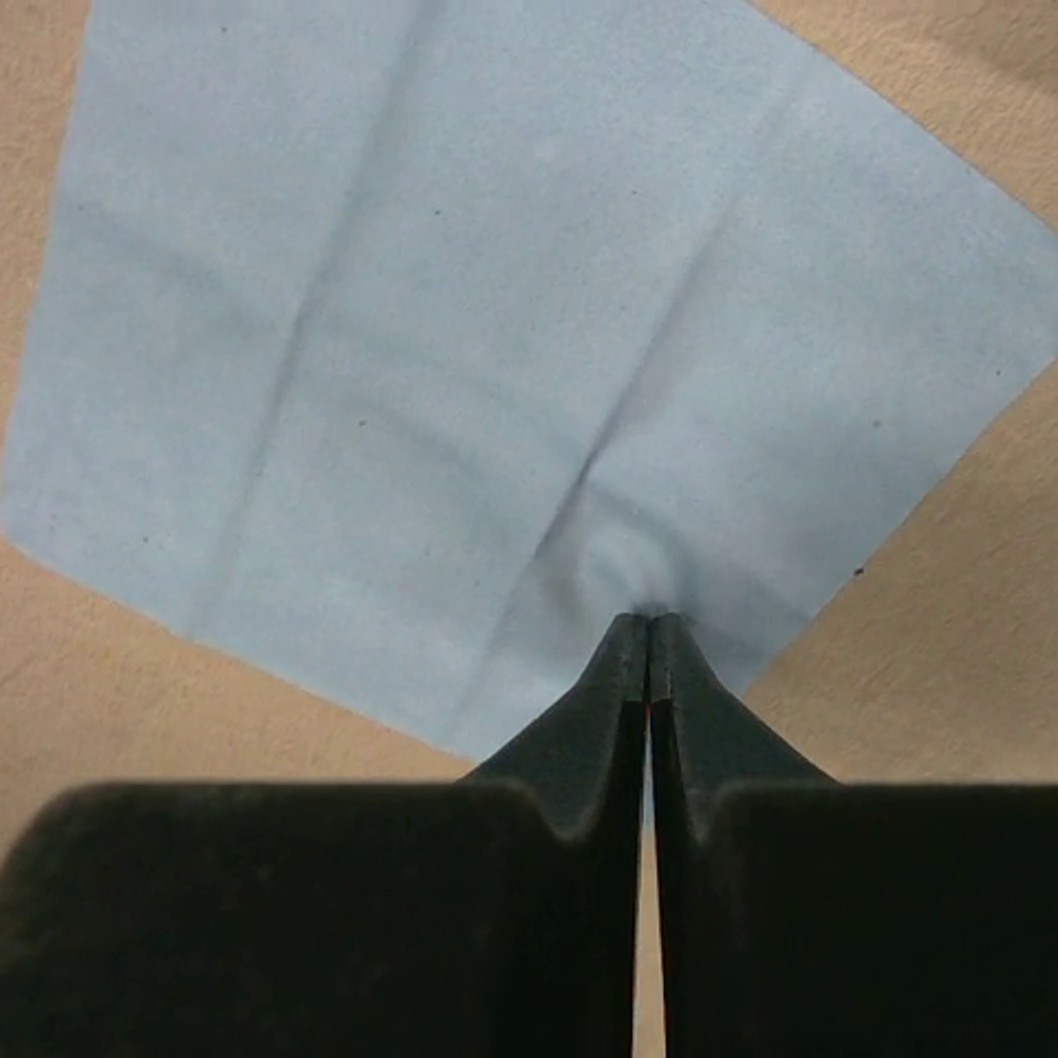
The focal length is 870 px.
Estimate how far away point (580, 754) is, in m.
0.09
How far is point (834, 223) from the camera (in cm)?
12.1
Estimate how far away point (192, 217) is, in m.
0.13
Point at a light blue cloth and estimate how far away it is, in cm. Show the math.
Location: (468, 331)
Endpoints: (45, 270), (964, 447)
Span in pixels = sqrt((964 - 45)^2 + (447 - 270)^2) = 936 px
Actual span ≈ 14.5 cm
Depth = focal length * actual span / span in pixels = 870 * 14.5 / 936 = 13.5 cm
